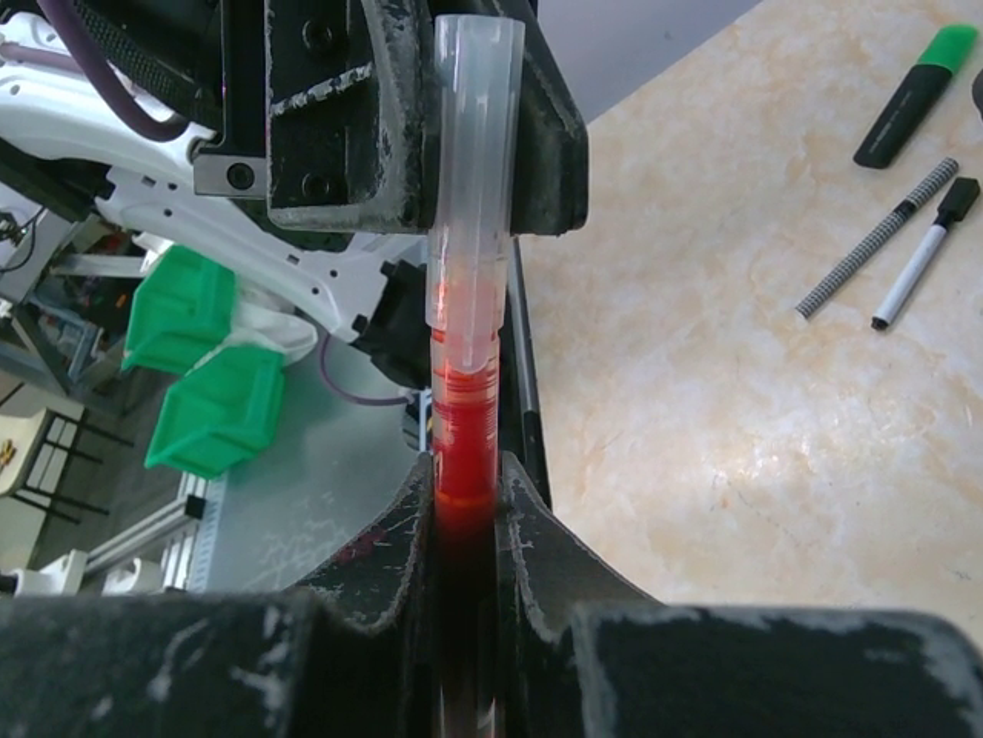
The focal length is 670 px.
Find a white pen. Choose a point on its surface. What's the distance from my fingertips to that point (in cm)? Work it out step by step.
Where the fingertips would meet: pixel (473, 465), depth ≈ 14.9 cm
White pen: pixel (963, 191), depth ≈ 39.3 cm
Ahead = object depth - fingertip depth = 39.3 - 14.9 = 24.4 cm
Right of the fingertips ≈ 28.6 cm
Down from the fingertips ≈ -12.9 cm
Straight-line distance = √(ahead² + right² + down²) = √(24.4² + 28.6² + (-12.9)²) = 39.7 cm
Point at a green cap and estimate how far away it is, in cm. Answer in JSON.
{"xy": [945, 53], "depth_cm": 43.8}
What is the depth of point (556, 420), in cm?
53.9
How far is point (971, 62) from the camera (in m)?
0.437
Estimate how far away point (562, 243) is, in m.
0.632
